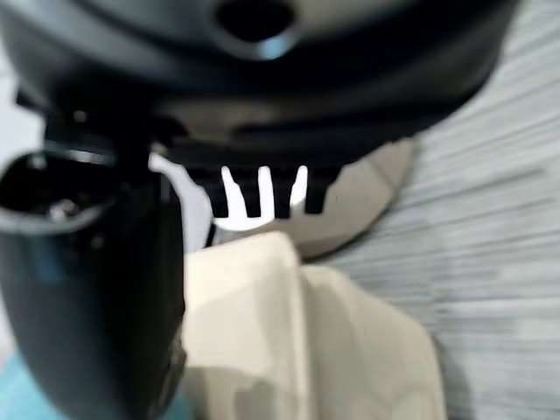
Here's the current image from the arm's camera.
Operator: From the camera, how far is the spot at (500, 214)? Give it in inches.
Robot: 23.9 in
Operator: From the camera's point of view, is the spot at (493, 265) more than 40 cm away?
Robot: yes
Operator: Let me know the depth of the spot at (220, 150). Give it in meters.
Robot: 0.069 m
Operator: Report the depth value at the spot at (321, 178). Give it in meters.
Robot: 0.118 m
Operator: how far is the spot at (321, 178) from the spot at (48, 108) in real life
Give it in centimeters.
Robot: 9.3 cm
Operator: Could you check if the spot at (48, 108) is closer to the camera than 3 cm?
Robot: no
